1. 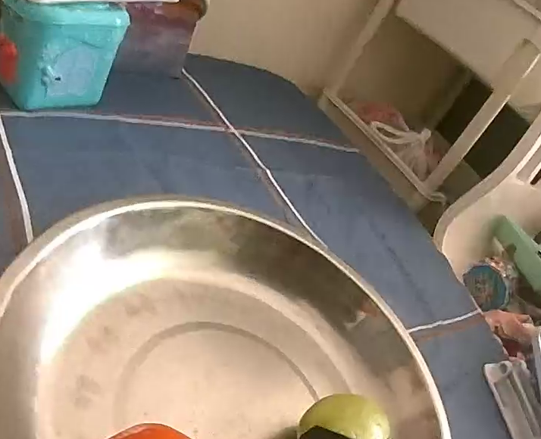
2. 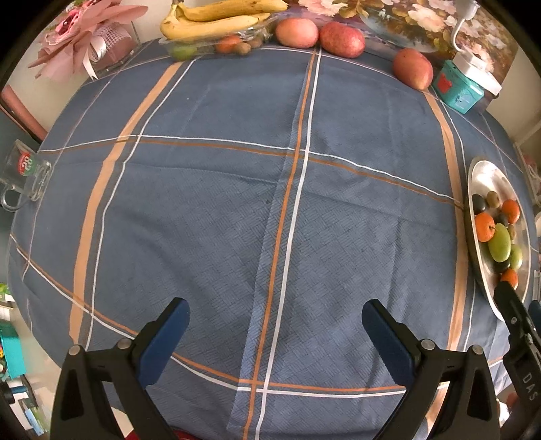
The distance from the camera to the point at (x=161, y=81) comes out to 22 centimeters.
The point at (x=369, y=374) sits 14 centimeters from the camera.
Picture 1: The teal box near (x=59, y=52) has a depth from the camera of 28 centimeters.
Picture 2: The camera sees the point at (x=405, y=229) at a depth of 17 centimeters.
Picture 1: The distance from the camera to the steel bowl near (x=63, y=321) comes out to 18 centimeters.
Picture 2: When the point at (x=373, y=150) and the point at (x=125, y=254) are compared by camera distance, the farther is the point at (x=373, y=150).
